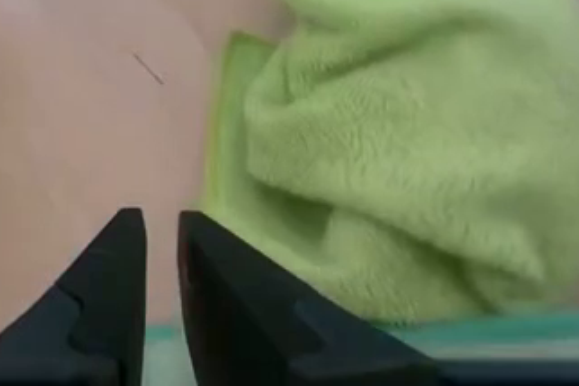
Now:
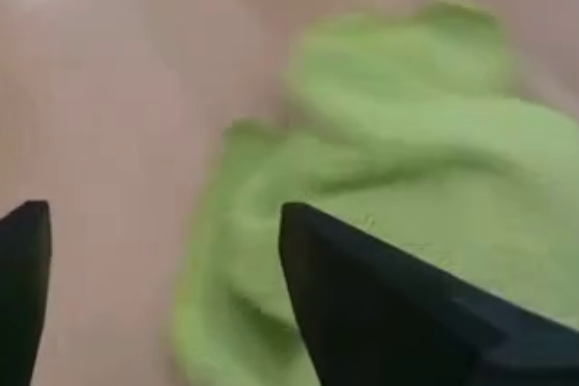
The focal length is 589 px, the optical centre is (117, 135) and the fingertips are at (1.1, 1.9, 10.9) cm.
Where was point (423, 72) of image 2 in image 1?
out of view
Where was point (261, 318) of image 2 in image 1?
[290, 199]
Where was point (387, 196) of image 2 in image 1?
[388, 70]
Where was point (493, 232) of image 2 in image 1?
[493, 84]
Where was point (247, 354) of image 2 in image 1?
[280, 232]
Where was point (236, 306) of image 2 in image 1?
[262, 193]
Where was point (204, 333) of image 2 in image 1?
[234, 218]
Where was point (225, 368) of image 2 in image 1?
[262, 246]
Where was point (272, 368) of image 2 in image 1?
[305, 242]
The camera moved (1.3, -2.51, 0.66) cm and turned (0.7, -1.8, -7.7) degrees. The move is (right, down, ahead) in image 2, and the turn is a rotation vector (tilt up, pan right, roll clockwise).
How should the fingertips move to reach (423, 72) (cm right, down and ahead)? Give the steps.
In image 1: out of view, so can't triangulate
Depth by eye ≈ 20.3 cm
Right of the camera ≈ 10.7 cm
Down from the camera ≈ -2.2 cm
From the fingertips = (right, down, depth) - fingertips = (10.7, -2.2, 20.3) - (1.1, 1.9, 10.9) = (9.6, -4.1, 9.4) cm
Between the fingers? no
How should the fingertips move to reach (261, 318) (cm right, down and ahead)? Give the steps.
In image 1: (290, 199)
Lens distortion: small
With the camera's turn undone = (290, 199) rotated by (-0.7, 1.8, 7.7) degrees = (300, 231)
Disparity in y = 231 - 318 = -87 px
Pixels from centre = 231 - 135 = 96 px
Depth = (focal length · move down - pixels from centre · move ahead) / disparity = (589 · (-2.51) - 96 · 0.66) / (-87) = (-1478.39 - 63.36) / (-87) = -1541.75 / (-87) = 17.7 cm
Right of the camera = (x - centre x) · depth / focal length = (261 - 117) · 17.7 / 589 = 4.3 cm
Down from the camera = (y - centre y) · depth / focal length = (318 - 135) · 17.7 / 589 = 5.5 cm
From the fingertips = (right, down, depth) - fingertips = (4.3, 5.5, 17.7) - (1.1, 1.9, 10.9) = (3.2, 3.6, 6.8) cm
Between the fingers? no
